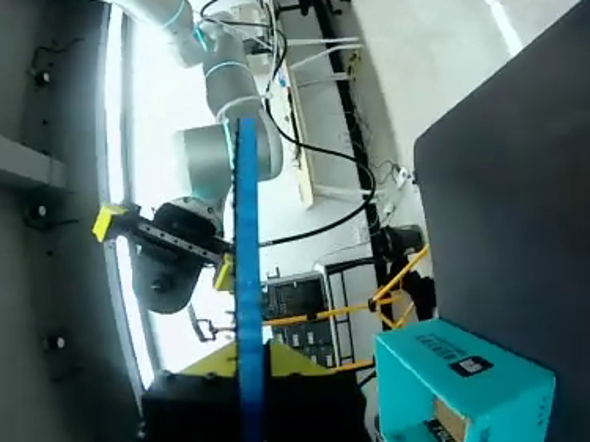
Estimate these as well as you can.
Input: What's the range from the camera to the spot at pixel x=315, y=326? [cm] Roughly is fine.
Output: Roughly 273 cm
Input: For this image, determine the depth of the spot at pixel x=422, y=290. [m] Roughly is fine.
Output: Roughly 2.31 m
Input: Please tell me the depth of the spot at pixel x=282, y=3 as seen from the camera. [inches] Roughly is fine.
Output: Roughly 117 in
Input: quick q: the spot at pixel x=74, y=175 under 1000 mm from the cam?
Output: No
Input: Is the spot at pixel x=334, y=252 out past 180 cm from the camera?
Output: Yes
